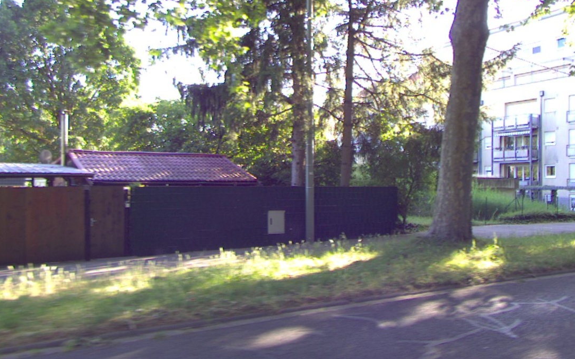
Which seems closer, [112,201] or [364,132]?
[112,201]

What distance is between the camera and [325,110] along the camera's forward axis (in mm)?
21614

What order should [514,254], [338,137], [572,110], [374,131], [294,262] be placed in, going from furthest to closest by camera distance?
[572,110] → [338,137] → [374,131] → [514,254] → [294,262]

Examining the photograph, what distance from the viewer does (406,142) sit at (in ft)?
59.9

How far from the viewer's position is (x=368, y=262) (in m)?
8.03

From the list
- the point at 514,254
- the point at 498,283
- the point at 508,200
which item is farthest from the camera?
the point at 508,200

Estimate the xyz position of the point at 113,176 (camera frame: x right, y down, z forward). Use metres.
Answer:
(-5.37, -0.07, 15.77)

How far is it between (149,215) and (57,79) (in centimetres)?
2044

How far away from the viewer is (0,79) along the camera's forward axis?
1113 inches

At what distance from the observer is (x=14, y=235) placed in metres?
12.2

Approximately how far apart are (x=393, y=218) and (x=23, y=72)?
2266 centimetres

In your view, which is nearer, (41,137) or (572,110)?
(41,137)

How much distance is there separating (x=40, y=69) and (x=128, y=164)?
66.0ft

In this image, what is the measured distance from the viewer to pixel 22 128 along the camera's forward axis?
3229 centimetres

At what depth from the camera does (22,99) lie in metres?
28.9

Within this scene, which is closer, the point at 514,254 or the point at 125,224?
the point at 514,254

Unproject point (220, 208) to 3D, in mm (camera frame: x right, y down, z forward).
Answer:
(-1973, 809, 15155)

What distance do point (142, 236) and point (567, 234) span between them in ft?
37.0

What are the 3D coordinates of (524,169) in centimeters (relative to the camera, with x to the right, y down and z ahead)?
(2134, -85, 4865)

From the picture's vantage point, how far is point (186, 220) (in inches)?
575

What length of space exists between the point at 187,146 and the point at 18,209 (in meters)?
10.6

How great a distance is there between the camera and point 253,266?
8.17 meters

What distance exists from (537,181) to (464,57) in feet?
110
